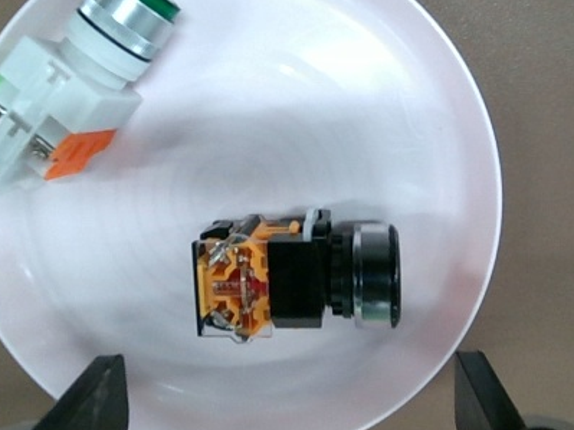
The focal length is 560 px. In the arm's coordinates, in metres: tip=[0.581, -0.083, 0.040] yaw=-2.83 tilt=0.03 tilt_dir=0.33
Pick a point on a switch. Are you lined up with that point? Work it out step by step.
Switch: at (294, 278)
Where the gripper would land: (295, 332)
Error right in the image ~ 0.001 m
Error up in the image ~ 0.020 m
Image right, in the arm's axes = (cos(yaw), sin(yaw)) = (cos(-2.83), sin(-2.83)) = (-0.952, -0.307)
Image up, in the arm's axes = (-sin(yaw), cos(yaw)) = (0.307, -0.952)
Move = error right * image right + error up * image up = 0.001 * (-0.952, -0.307) + 0.020 * (0.307, -0.952) = (0.005, -0.019) m
New position = tip + move = (0.581, -0.083) + (0.005, -0.019) = (0.586, -0.102) m
Length of the move = sqrt(0.005**2 + (-0.019)**2) = 0.01965 m
Lined up (within 0.02 m)? 0.01965 < 0.02, so yes
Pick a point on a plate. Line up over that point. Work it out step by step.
Plate: at (294, 102)
Where the gripper would land: (295, 332)
Error right in the image ~ 0.000 m
Error up in the image ~ 0.076 m
Image right, in the arm's axes = (cos(yaw), sin(yaw)) = (cos(-2.83), sin(-2.83)) = (-0.952, -0.307)
Image up, in the arm's axes = (-sin(yaw), cos(yaw)) = (0.307, -0.952)
Move = error right * image right + error up * image up = 0.000 * (-0.952, -0.307) + 0.076 * (0.307, -0.952) = (0.023, -0.072) m
New position = tip + move = (0.581, -0.083) + (0.023, -0.072) = (0.604, -0.155) m
Length of the move = sqrt(0.023**2 + (-0.072)**2) = 0.076 m
Lined up already (within 0.02 m)? 0.076 >= 0.02, so no
